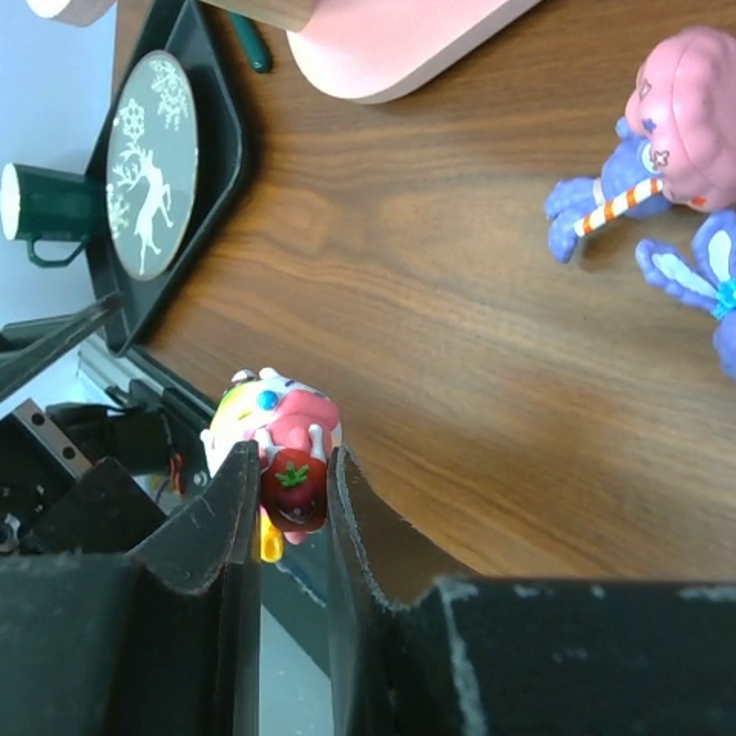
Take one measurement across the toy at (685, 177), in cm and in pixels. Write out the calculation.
Actual span ≈ 4.5 cm
Edges: (617, 129), (726, 206)
Span in the image = √((726 - 617)² + (206 - 129)²) = 133 px
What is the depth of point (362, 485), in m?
0.107
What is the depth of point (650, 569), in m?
0.254
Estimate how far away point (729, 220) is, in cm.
21.1
